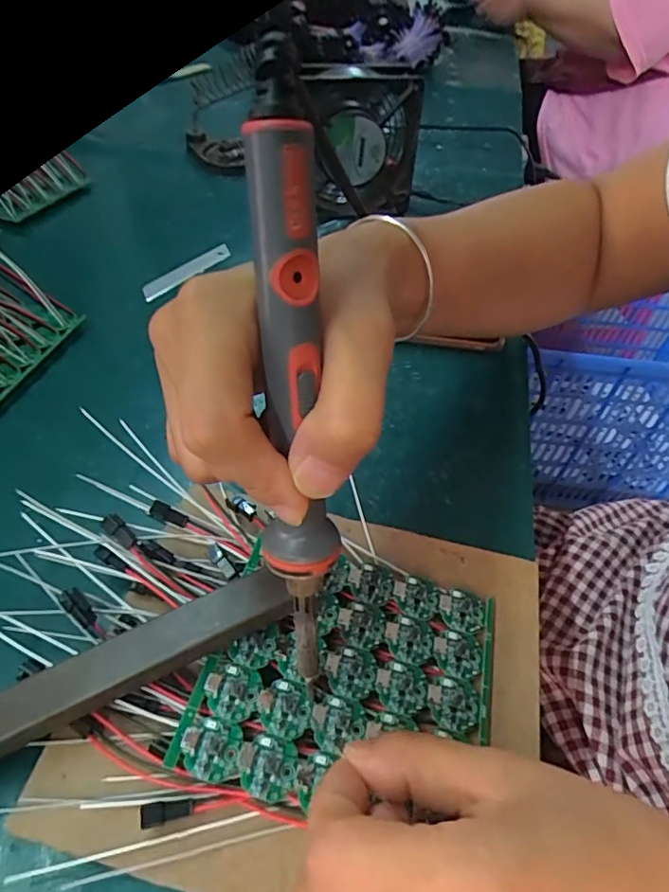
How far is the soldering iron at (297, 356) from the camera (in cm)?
17.5
